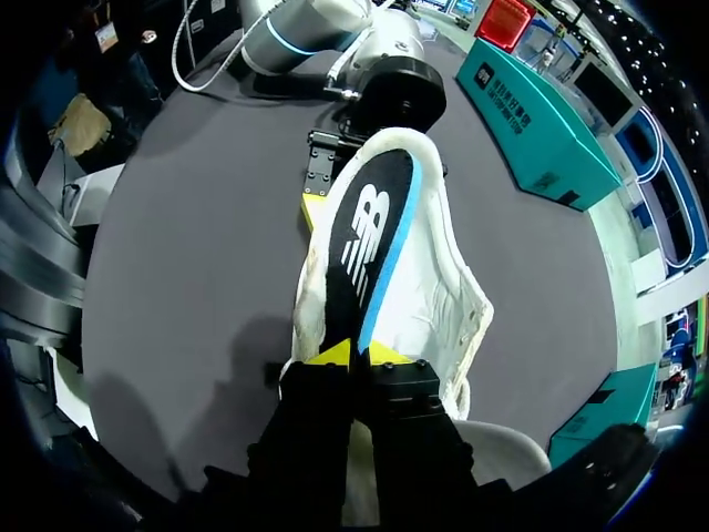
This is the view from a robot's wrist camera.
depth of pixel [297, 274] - 198 millimeters.
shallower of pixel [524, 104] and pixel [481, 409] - Pixel [481, 409].
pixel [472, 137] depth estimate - 331 millimeters.
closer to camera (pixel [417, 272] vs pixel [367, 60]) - Pixel [417, 272].
